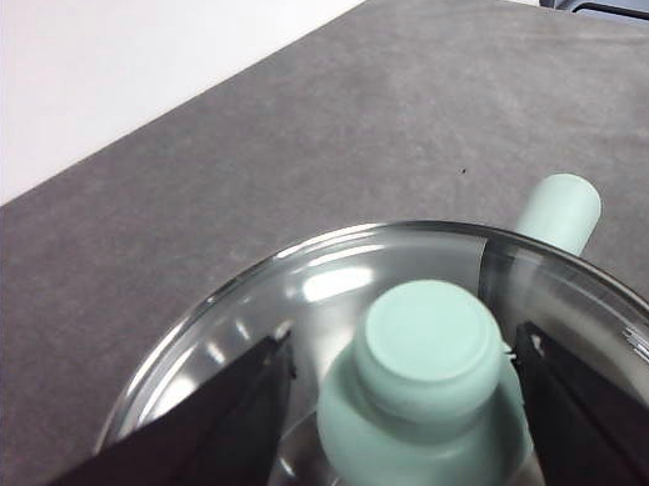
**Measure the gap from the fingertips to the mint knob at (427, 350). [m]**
approximately 0.013 meters

